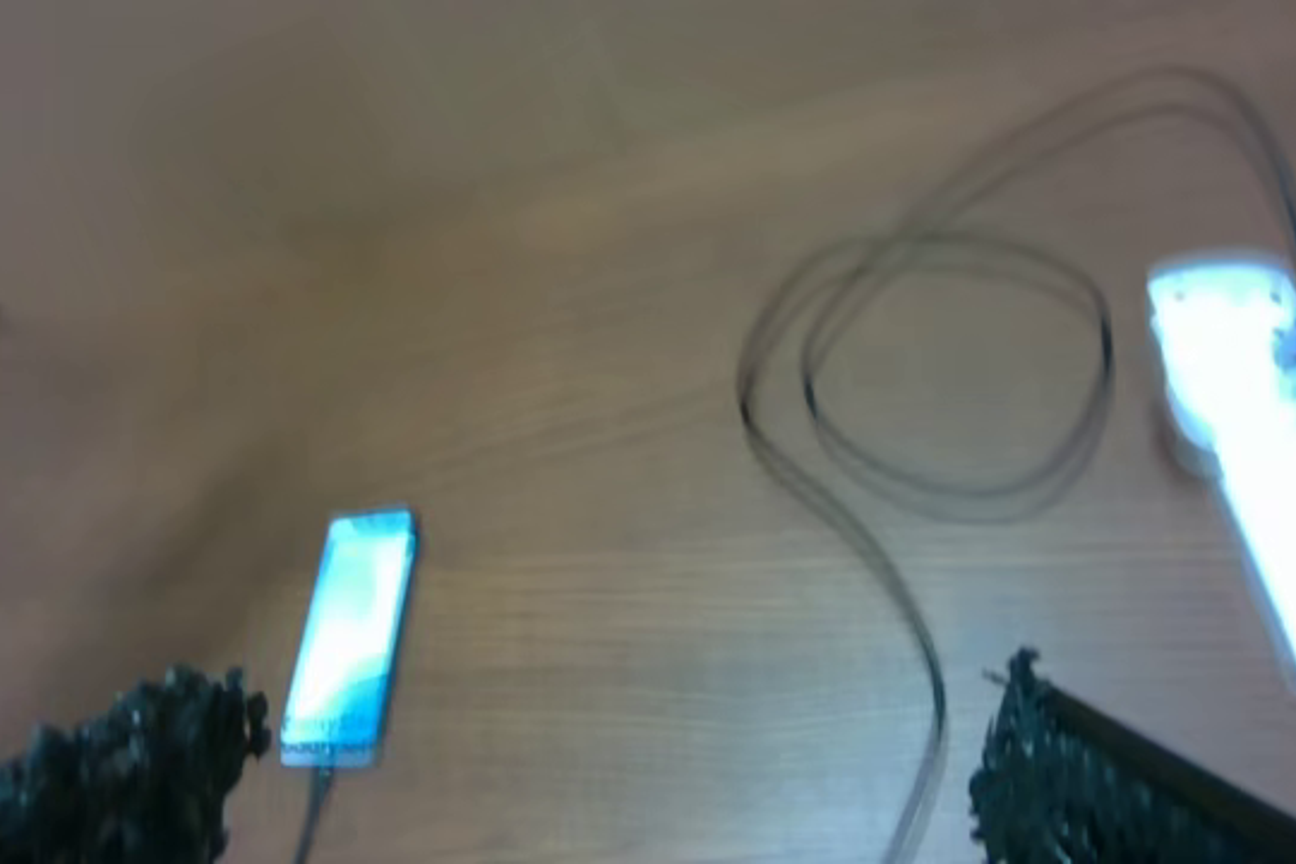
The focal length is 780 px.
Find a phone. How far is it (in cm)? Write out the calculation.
Location: (346, 661)
Endpoints: (324, 767), (372, 512)
Size in the image = √((372 - 324)² + (767 - 512)²) = 259 px
Physical size ≈ 17.1 cm
Distance from the camera = focal length · physical size / size in the image = 780 · 17.1 / 259 = 51.5 cm
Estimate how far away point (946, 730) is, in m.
0.376
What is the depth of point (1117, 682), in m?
0.361
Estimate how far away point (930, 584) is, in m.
0.412
